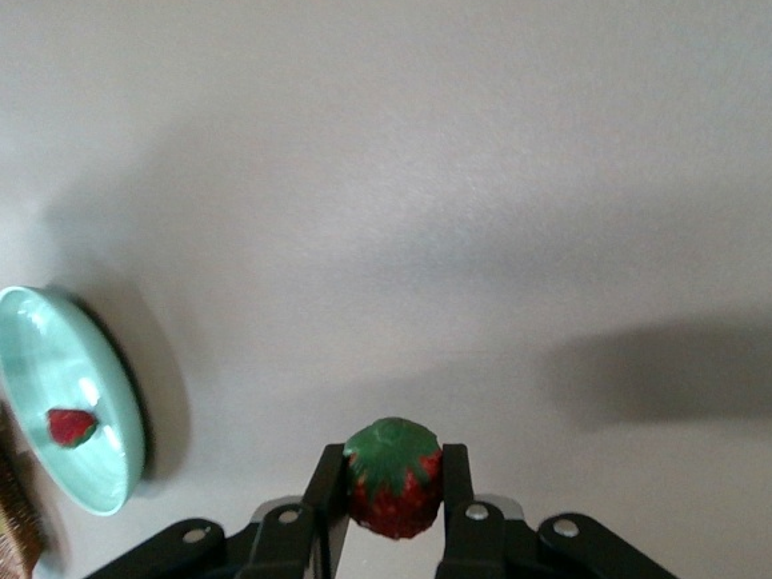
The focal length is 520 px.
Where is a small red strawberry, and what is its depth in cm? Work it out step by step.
Pixel: (72, 427)
Endpoints: (72, 410), (72, 447)
Apparent size = 447 − 410 = 37 px
Real size ≈ 2.9 cm
Distance from the camera = focal length × real size / apparent size = 520 × 2.9 / 37 = 40.8 cm
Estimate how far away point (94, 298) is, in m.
0.383
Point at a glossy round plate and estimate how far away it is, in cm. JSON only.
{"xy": [60, 362], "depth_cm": 42.9}
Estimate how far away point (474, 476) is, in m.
0.235
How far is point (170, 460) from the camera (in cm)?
38.8
